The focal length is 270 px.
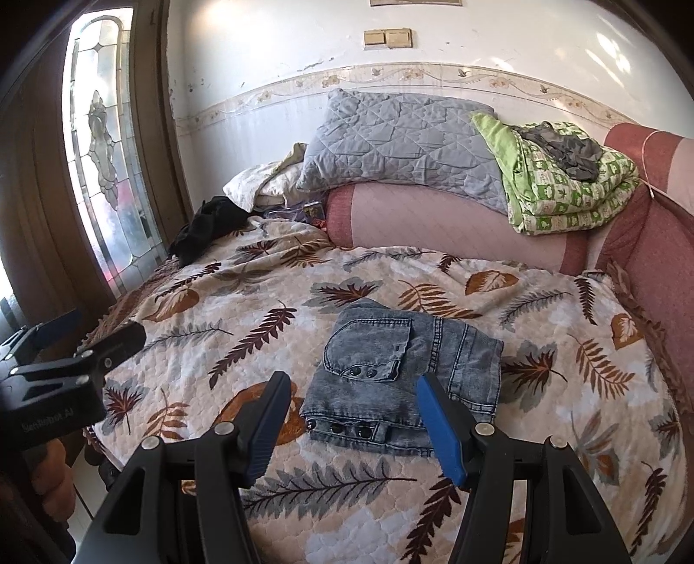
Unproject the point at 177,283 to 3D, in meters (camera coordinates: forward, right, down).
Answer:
(0.629, -0.490, -0.062)

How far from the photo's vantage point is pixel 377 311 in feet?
1.382

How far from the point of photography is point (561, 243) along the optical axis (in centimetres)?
55.0

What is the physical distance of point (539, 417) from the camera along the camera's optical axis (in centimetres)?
28.3

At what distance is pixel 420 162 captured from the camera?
58.8 cm

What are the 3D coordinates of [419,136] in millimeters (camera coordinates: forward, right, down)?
(589, 181, -450)

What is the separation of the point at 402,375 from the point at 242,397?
0.230 metres

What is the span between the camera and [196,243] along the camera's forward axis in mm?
729

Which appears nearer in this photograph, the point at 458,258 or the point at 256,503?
the point at 256,503

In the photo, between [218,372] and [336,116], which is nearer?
[218,372]

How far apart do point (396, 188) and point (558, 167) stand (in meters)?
0.456

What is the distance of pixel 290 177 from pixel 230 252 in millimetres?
299

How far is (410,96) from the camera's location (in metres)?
0.633

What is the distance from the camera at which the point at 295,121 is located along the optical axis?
33.56 inches

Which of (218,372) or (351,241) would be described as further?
(351,241)

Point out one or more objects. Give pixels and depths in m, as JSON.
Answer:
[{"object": "pants", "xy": [403, 372], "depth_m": 0.323}, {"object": "pink bolster", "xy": [433, 221], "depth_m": 0.661}, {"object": "folded green blanket", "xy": [564, 195], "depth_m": 0.422}]

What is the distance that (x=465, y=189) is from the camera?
1.936 ft

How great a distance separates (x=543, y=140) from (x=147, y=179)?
153.4 cm
